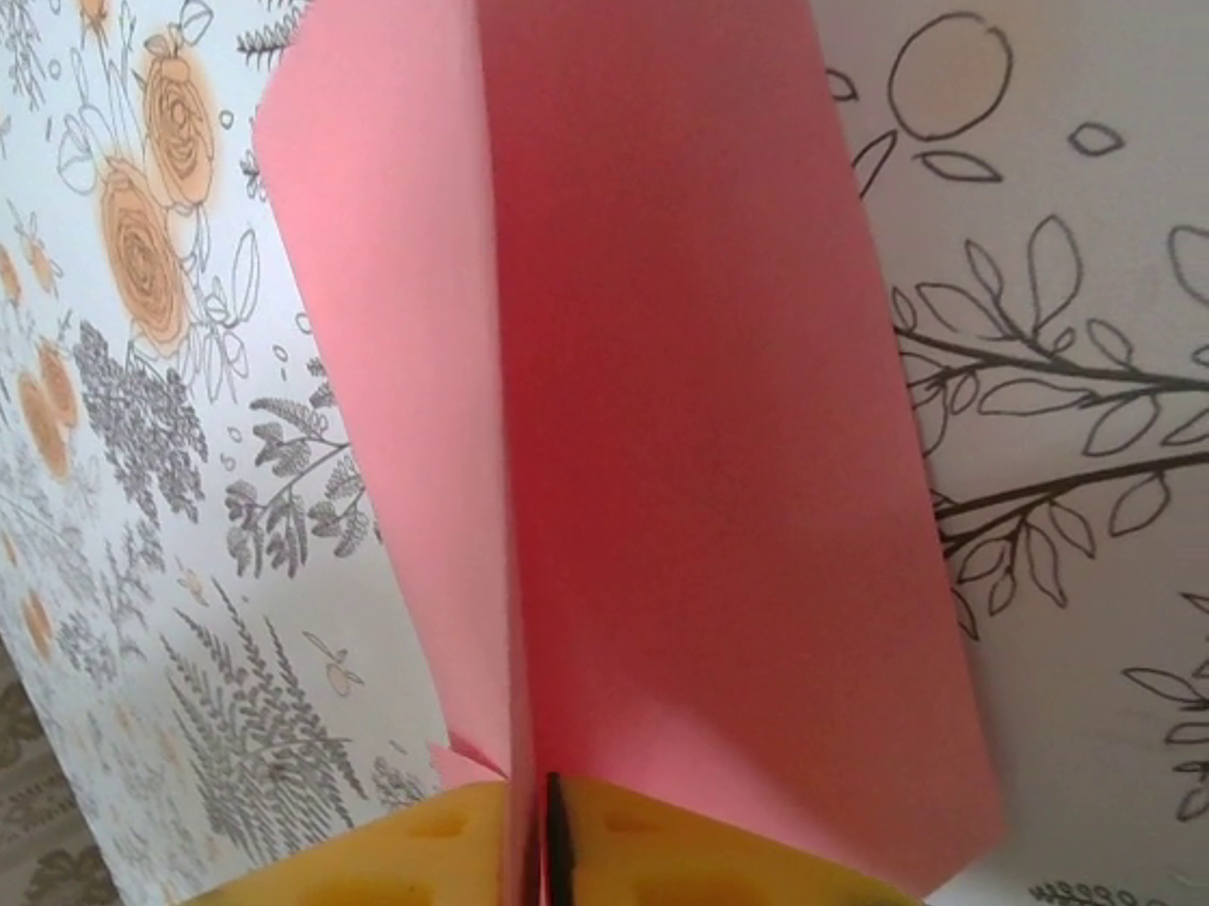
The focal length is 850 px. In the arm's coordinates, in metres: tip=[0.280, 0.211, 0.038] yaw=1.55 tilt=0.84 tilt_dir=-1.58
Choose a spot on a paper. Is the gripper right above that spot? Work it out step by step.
Paper: at (745, 658)
Spot straight below the gripper: (638, 740)
Offset right in the image ≈ 0.011 m
Offset up in the image ≈ 0.016 m
Image right, in the arm's axes = (cos(yaw), sin(yaw)) = (cos(1.55), sin(1.55)) = (0.021, 1.000)
Image up, in the arm's axes = (-sin(yaw), cos(yaw)) = (-1.000, 0.021)
Move = offset right × image right + offset up × image up = 0.011 × (0.021, 1.000) + 0.016 × (-1.000, 0.021) = (-0.016, 0.011) m
Goal = tip + move = (0.280, 0.211) + (-0.016, 0.011) = (0.264, 0.222) m
Length of the move = √((-0.016)² + 0.011²) = 0.019 m
Lined up (within 0.02 m)? 0.019 < 0.02, so yes
